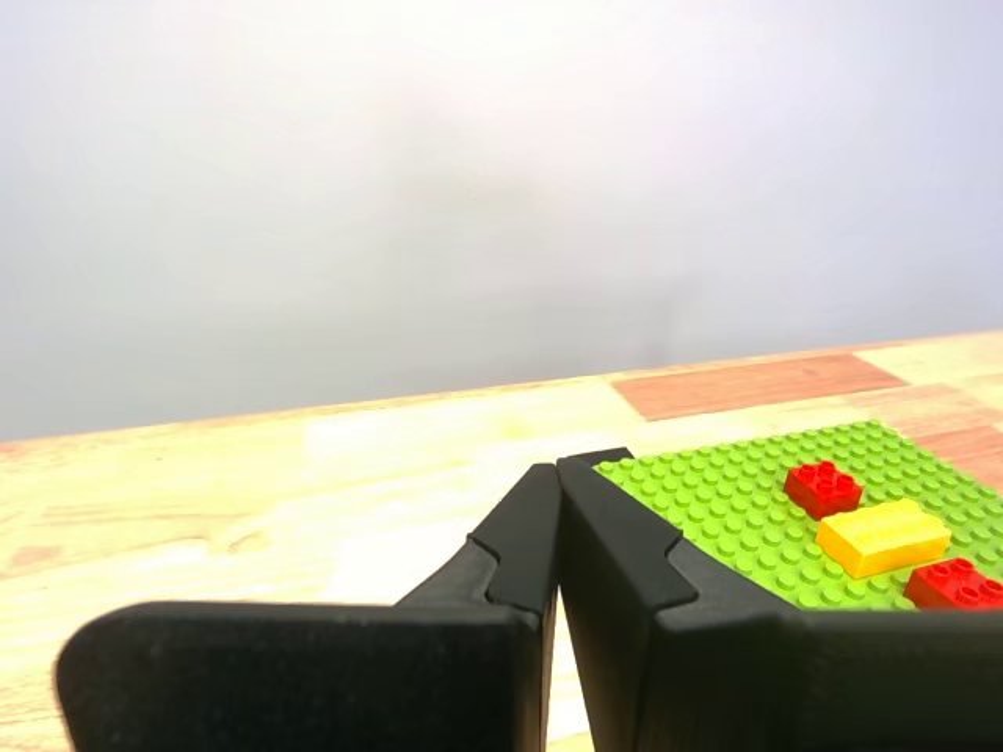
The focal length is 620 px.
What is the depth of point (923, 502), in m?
0.406
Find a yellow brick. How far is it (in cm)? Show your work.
Position in the image: (879, 539)
Edges: (825, 551), (941, 523)
Size in pixels = √((941 - 825)² + (551 - 523)²) = 119 px
Actual size ≈ 6.9 cm
Distance from the camera = focal length · actual size / size in pixels = 620 · 6.9 / 119 = 35.9 cm
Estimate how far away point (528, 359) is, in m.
1.145
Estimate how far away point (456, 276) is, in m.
1.038
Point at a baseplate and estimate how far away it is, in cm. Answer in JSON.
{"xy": [718, 492], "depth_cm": 40.7}
